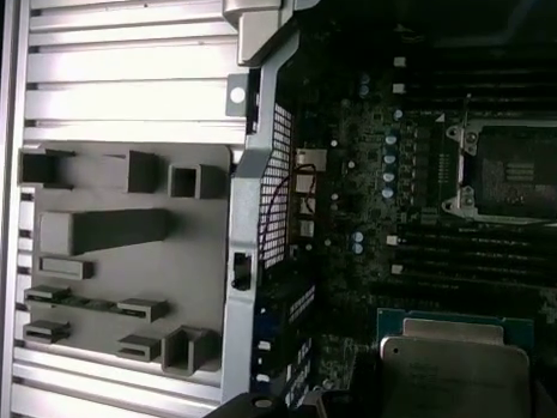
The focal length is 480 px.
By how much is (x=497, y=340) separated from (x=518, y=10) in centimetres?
17.5

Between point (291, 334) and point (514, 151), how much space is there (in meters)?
0.169

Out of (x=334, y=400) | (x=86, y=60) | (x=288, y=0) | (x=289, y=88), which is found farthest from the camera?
(x=86, y=60)

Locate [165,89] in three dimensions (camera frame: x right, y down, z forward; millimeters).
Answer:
(-87, -93, 361)

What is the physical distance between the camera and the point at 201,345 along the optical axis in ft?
1.109

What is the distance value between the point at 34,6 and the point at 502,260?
424 millimetres

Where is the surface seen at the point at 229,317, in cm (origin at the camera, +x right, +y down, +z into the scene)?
(-2.3, 5.0, 21.7)

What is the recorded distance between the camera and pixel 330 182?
315 millimetres

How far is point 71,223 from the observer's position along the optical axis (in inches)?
10.54

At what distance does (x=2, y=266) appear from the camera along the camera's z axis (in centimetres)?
40.7

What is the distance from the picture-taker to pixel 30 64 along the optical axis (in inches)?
15.90

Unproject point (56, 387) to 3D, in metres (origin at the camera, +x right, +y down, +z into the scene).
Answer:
(-0.187, 0.151, 0.394)

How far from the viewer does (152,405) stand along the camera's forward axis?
0.370 metres

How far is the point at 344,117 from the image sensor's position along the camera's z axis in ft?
1.029

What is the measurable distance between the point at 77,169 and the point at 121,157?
0.174ft

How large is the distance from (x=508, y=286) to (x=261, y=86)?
0.620ft

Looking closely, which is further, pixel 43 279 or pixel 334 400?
pixel 43 279

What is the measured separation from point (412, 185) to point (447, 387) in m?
0.196

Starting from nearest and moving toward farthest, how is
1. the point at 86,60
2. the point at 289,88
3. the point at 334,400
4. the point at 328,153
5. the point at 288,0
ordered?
the point at 334,400 < the point at 288,0 < the point at 289,88 < the point at 328,153 < the point at 86,60

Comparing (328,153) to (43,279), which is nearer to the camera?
(328,153)

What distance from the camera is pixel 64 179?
38.7 centimetres

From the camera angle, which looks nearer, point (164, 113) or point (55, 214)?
point (55, 214)

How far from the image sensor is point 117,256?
371 millimetres
